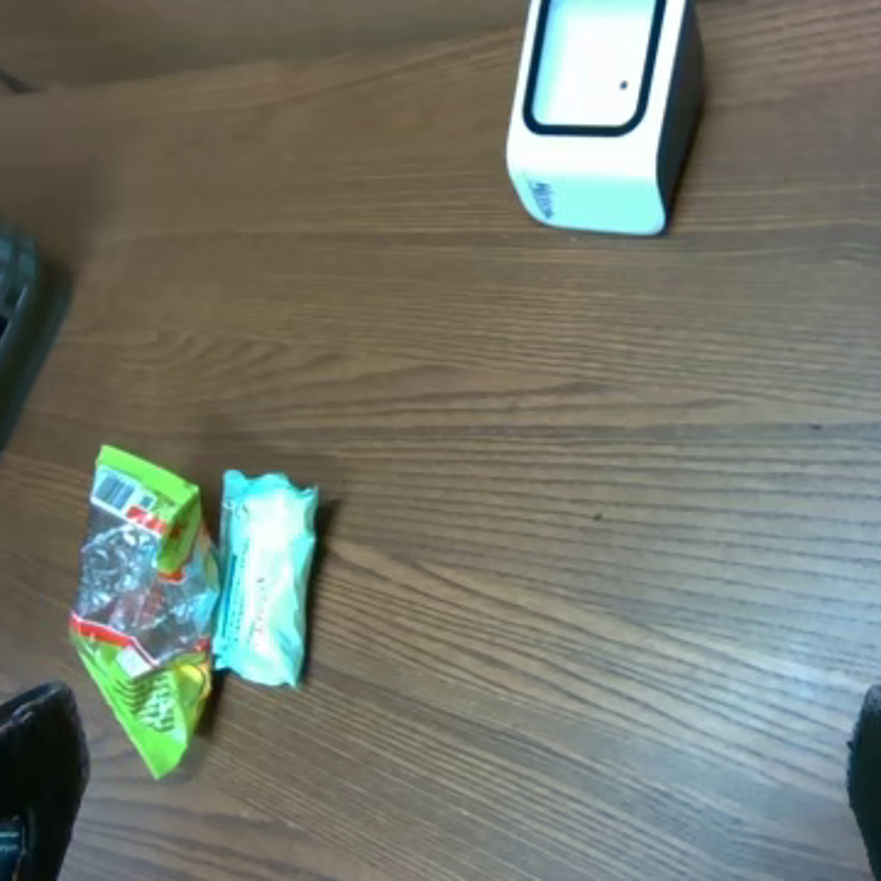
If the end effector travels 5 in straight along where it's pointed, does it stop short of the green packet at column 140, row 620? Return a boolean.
true
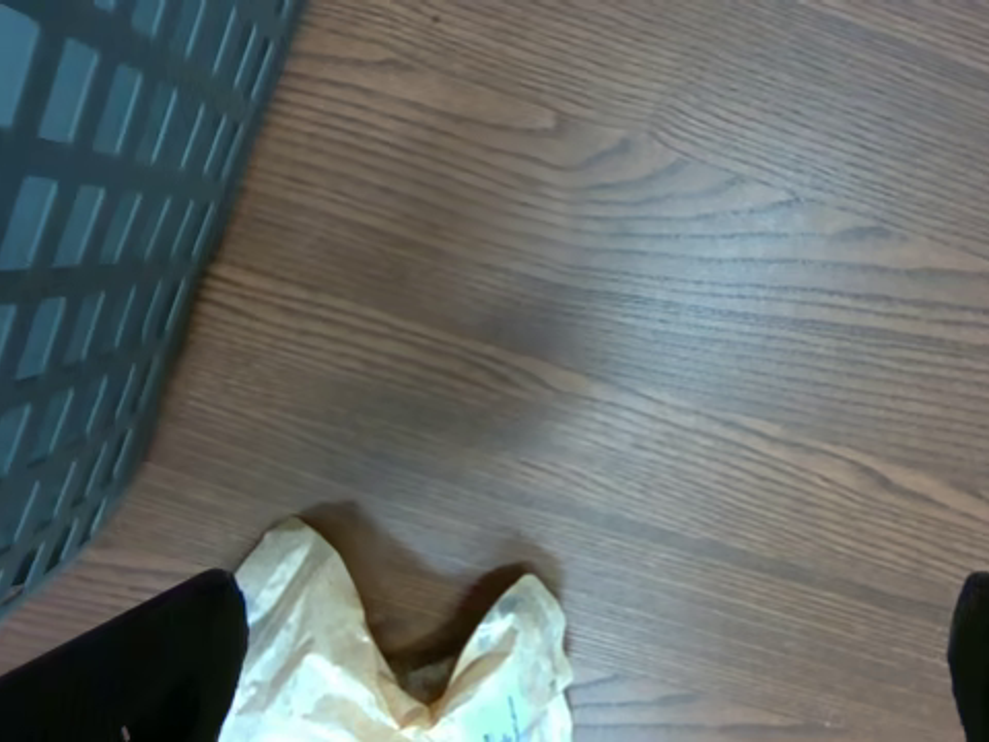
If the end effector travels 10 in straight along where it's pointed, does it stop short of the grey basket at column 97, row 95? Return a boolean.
false
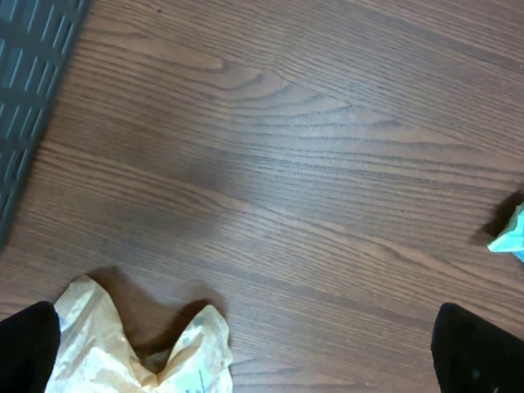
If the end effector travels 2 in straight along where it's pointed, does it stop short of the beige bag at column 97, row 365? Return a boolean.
true
